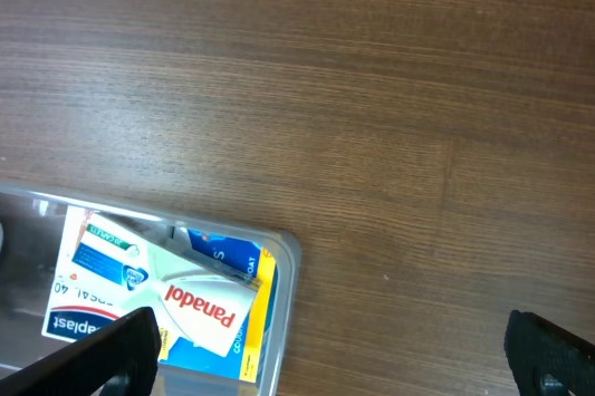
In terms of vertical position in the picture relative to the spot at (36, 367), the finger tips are further up.
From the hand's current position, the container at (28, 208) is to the left.
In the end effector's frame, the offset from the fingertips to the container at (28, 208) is 0.276 m to the left, 0.070 m down and 0.207 m forward.
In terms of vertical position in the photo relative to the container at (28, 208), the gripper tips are further down.
